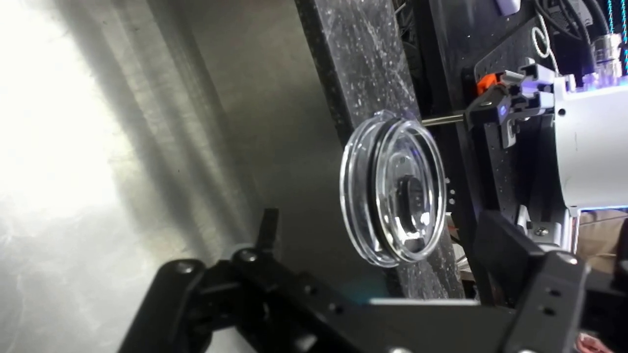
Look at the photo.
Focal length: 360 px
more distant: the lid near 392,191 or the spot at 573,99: spot at 573,99
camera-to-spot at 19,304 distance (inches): 8
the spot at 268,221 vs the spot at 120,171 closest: spot at 268,221
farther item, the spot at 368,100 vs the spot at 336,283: spot at 336,283
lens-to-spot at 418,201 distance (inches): 8
